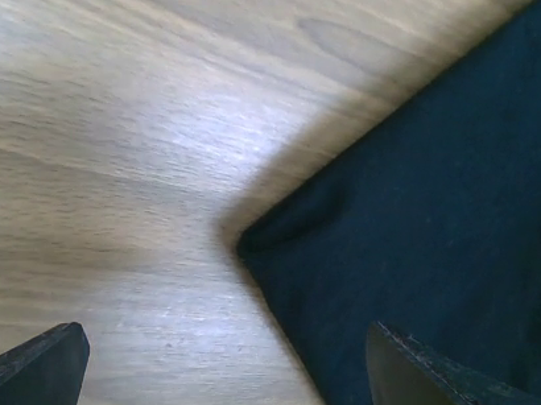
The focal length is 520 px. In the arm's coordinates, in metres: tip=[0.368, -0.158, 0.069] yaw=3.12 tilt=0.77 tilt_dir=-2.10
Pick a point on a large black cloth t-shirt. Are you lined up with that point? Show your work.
Large black cloth t-shirt: at (488, 223)
Spot straight below the gripper: (170, 290)
Error right in the picture ≈ 0.159 m
Error up in the picture ≈ 0.016 m
Picture right, in the arm's axes = (cos(yaw), sin(yaw)) = (cos(3.12), sin(3.12)) = (-1.000, 0.022)
Picture up, in the arm's axes = (-sin(yaw), cos(yaw)) = (-0.022, -1.000)
Move = error right · picture right + error up · picture up = 0.159 · (-1.000, 0.022) + 0.016 · (-0.022, -1.000) = (-0.159, -0.013) m
Target = tip + move = (0.368, -0.158) + (-0.159, -0.013) = (0.209, -0.171) m
Distance to move = √((-0.159)² + (-0.013)²) = 0.160 m
Lined up (within 0.02 m)? 0.160 ≥ 0.02, so no
